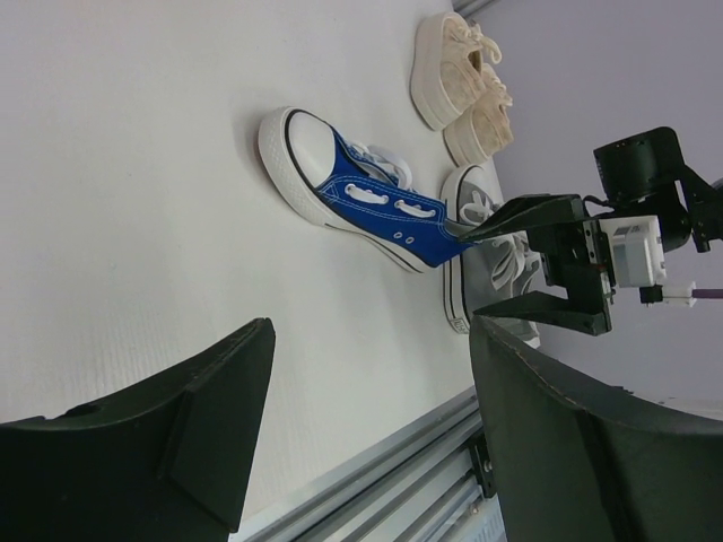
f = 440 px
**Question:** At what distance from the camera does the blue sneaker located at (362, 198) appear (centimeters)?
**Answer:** 37.3 centimetres

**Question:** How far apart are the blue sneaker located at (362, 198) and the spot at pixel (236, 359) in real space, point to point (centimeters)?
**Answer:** 27.6 centimetres

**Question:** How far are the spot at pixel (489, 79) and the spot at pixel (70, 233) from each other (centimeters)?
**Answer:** 61.1 centimetres

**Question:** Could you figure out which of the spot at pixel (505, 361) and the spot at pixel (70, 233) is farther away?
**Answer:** the spot at pixel (70, 233)

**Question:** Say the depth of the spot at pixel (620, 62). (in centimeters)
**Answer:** 74.6 centimetres

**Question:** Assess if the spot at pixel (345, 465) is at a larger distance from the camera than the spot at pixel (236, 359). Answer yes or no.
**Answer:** yes

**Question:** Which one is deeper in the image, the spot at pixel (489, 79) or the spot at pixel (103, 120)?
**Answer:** the spot at pixel (489, 79)

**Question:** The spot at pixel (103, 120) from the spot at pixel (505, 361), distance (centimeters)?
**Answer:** 27.1 centimetres

